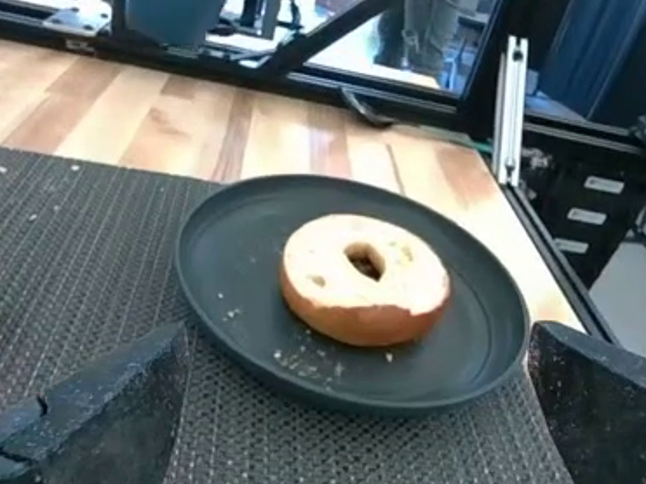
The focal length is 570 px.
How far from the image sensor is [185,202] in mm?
376

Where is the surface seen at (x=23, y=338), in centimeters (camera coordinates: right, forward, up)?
(-13.7, 25.1, -4.4)

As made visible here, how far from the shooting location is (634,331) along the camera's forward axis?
1953mm

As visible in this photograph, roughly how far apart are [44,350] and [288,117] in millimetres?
350

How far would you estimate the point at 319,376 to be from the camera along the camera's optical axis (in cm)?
26.7

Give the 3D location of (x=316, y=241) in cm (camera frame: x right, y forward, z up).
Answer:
(-0.4, 32.1, 0.0)

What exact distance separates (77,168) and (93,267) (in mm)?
112

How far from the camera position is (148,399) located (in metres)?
0.084

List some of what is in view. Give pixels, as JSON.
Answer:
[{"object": "bagel", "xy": [364, 277]}]

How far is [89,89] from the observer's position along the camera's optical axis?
0.491 m

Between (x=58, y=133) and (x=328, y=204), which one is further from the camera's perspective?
(x=58, y=133)

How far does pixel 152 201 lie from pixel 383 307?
178 mm

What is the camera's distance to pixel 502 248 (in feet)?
1.410

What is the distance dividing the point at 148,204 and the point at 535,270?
27.7cm

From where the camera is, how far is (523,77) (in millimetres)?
558

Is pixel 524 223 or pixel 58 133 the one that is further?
pixel 524 223

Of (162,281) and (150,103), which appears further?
(150,103)

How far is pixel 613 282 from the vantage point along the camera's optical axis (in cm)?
221.0
